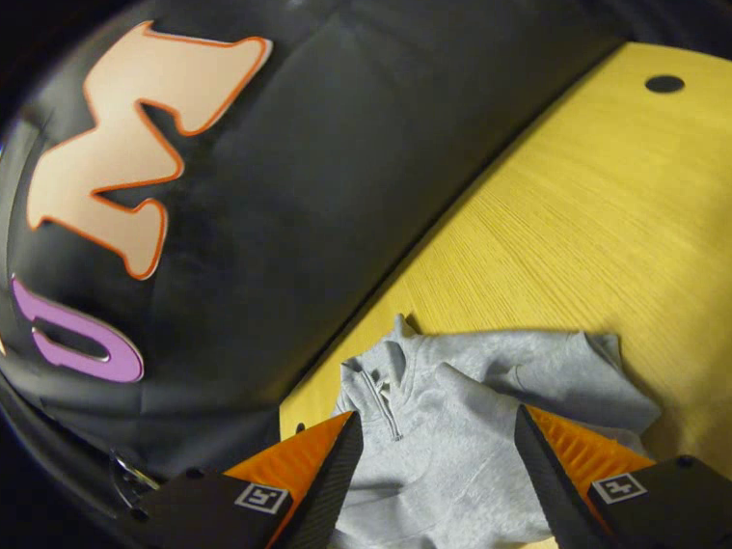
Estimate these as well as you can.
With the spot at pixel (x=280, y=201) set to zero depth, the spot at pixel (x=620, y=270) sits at -15.0 centimetres.
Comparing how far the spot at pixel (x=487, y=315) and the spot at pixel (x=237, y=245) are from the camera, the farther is the spot at pixel (x=237, y=245).
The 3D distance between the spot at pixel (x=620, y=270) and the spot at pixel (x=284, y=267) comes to 37.5 centimetres.
